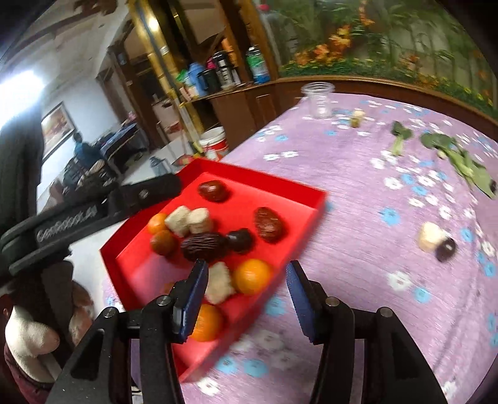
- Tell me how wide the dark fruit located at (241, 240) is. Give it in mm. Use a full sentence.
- To grasp the dark fruit located at (241, 240), the gripper must open about 27 mm.
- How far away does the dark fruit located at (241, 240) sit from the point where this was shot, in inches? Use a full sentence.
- From where the picture was taken, the dark fruit located at (241, 240) is about 7.7 in away.
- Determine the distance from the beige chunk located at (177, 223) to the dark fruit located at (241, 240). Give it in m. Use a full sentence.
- The dark fruit located at (241, 240) lies at a distance from the beige chunk located at (177, 223) of about 0.086 m.
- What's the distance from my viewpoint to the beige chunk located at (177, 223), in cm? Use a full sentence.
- The camera sees the beige chunk located at (177, 223) at a depth of 22.4 cm.
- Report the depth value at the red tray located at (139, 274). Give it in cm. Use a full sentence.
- Measured from the camera, the red tray located at (139, 274) is 22.2 cm away.
